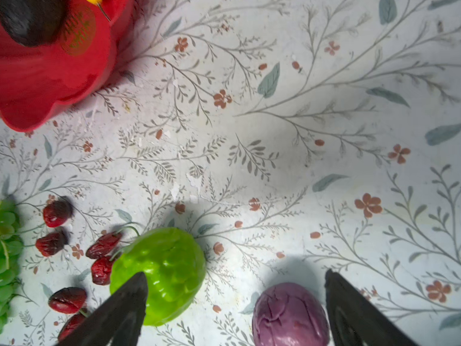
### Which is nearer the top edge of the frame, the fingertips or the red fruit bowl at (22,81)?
The red fruit bowl at (22,81)

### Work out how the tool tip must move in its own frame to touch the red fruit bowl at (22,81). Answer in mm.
Left: 272 mm, then up: 64 mm, then forward: 217 mm

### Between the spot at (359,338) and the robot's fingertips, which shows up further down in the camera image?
The spot at (359,338)

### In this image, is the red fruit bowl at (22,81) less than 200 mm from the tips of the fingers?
Nope

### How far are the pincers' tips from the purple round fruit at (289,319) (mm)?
79 mm

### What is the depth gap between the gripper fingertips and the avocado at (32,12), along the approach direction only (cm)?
21.6 cm

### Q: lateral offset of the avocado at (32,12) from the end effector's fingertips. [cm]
Left: 22.7 cm

